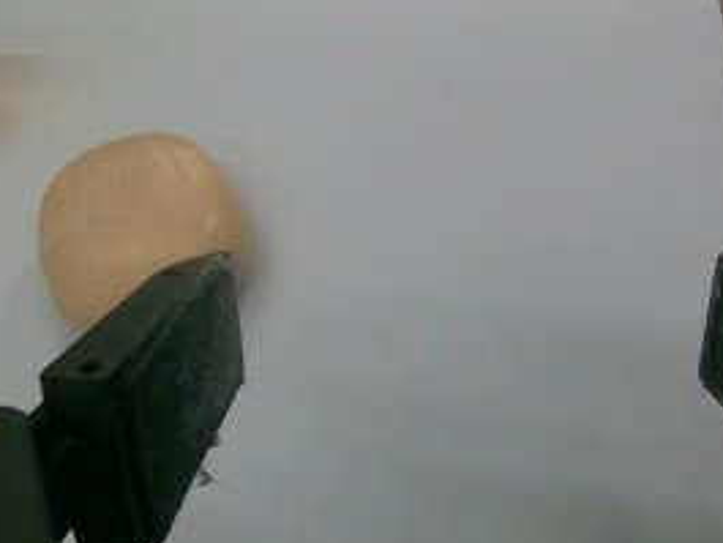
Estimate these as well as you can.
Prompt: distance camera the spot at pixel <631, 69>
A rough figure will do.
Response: 23 centimeters

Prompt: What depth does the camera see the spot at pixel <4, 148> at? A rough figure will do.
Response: 28 centimeters

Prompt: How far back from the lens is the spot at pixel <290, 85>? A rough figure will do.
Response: 27 centimeters

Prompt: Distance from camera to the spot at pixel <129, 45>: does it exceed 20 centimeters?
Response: Yes

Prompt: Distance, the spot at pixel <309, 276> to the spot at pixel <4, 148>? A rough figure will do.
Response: 18 centimeters

